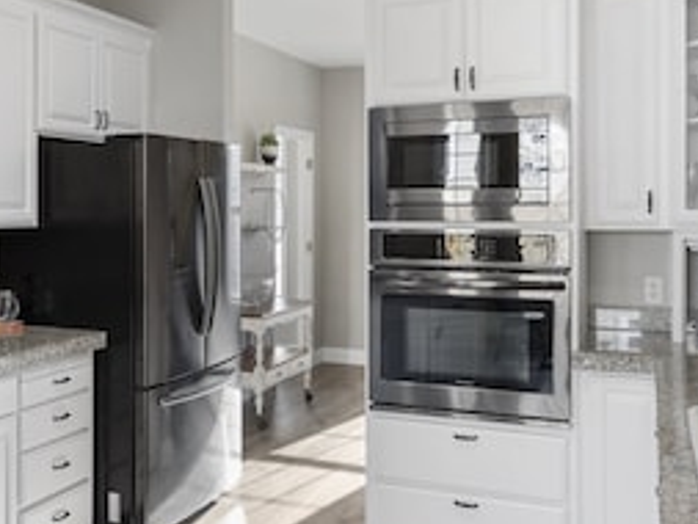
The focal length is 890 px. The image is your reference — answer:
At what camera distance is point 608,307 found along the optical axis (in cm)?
385

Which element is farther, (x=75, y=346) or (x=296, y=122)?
(x=296, y=122)

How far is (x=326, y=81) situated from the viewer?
8.42 metres

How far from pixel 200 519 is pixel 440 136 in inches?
80.9

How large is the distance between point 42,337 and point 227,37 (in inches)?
75.7

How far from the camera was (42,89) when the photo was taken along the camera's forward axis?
3724 millimetres

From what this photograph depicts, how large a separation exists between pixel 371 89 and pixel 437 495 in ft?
5.36

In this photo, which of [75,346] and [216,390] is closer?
[75,346]

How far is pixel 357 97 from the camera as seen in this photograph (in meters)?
8.26

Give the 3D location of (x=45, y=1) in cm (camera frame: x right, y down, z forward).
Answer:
(-131, -112, 372)

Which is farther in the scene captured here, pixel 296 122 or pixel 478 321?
pixel 296 122

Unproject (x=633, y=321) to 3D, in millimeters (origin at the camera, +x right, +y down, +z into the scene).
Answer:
(1141, 242, 3775)

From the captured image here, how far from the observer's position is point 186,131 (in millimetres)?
4585

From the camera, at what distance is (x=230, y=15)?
458cm

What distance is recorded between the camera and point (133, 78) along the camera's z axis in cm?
441

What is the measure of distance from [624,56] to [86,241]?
227 cm

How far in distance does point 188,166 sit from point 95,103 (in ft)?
2.08

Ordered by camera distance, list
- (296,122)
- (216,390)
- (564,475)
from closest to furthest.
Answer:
(564,475) → (216,390) → (296,122)

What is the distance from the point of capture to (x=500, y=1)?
3.49 metres

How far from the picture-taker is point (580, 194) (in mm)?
3504

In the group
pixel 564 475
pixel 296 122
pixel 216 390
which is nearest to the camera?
pixel 564 475

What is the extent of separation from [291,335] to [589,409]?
4240 mm

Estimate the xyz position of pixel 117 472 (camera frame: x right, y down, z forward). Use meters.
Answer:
(-0.98, 0.88, 3.64)
